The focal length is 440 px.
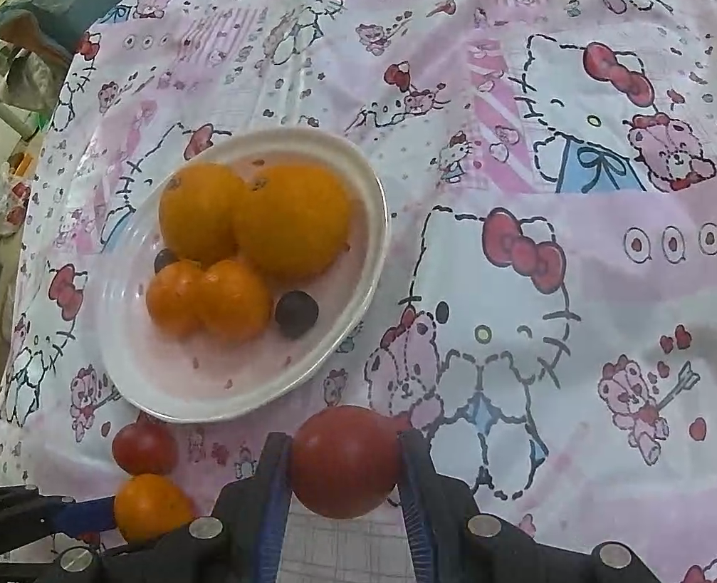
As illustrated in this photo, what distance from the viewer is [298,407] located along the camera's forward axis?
0.207m

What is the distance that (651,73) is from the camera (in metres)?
0.216

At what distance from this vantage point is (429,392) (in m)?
0.179

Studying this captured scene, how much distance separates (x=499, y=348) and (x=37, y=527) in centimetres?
24.0

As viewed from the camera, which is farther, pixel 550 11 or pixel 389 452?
pixel 550 11

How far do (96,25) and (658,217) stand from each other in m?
0.595

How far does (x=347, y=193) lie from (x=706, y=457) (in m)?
0.221

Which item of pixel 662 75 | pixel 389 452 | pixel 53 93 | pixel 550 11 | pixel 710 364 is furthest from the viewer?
pixel 53 93

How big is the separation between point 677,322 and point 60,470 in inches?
14.47

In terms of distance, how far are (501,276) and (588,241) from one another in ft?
0.160

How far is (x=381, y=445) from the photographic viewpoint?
112 mm

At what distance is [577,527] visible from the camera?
0.451 ft

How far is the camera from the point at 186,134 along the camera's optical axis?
0.341 metres

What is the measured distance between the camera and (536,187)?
0.210 metres

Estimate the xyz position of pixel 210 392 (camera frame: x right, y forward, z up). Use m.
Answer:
(-0.078, 0.219, -0.052)

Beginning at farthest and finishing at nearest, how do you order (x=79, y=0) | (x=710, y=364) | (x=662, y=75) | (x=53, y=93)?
(x=53, y=93) > (x=79, y=0) > (x=662, y=75) > (x=710, y=364)

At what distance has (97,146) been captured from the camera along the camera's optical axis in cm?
36.4

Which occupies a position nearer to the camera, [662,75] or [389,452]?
[389,452]

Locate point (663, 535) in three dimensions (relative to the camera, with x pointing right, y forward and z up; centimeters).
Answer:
(12.3, 12.3, -9.2)

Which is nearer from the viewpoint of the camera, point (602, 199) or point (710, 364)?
point (710, 364)

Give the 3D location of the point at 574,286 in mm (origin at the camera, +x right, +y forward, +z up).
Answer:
(98, 183, 4)

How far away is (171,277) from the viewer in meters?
0.238
